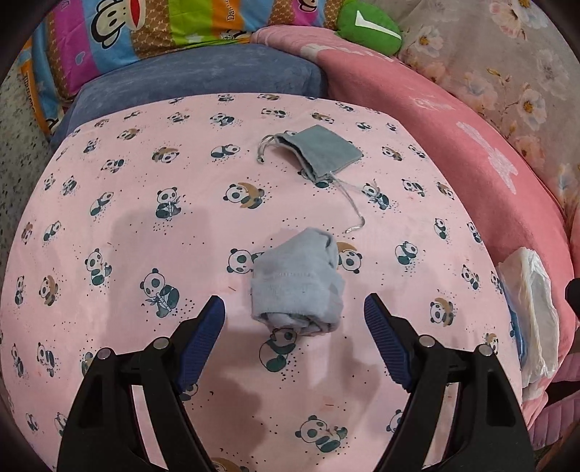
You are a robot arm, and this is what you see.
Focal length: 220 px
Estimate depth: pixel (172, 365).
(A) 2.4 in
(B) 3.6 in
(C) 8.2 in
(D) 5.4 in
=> A
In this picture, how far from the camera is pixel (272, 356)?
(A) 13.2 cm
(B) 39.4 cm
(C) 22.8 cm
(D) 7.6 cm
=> A
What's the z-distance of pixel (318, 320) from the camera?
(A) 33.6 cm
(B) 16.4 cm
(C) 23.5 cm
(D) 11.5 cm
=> D
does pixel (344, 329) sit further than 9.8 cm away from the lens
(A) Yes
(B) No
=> A
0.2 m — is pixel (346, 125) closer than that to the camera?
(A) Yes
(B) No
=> B
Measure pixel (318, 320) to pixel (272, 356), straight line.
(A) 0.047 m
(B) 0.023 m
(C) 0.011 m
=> A
